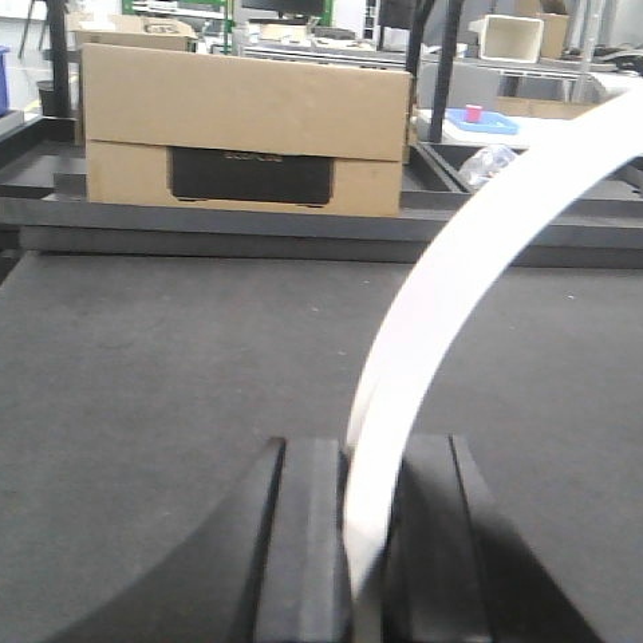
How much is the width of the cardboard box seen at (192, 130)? Approx. 222 millimeters
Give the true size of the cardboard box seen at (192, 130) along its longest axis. Approx. 458 millimeters
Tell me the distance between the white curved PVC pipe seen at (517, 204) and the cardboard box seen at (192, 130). Approx. 951 millimeters
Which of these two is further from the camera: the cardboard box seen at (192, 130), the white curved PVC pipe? The cardboard box
